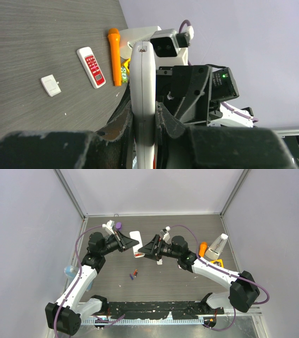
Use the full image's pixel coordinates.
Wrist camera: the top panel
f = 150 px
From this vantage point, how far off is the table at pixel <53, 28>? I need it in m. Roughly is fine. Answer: 0.41 meters
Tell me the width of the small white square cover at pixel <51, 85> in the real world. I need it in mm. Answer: 35 millimeters
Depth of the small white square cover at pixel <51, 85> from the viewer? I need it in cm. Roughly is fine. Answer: 37 centimeters
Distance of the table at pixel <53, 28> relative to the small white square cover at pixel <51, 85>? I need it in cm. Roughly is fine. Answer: 16 centimeters
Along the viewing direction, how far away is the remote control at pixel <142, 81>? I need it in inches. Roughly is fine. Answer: 4 inches
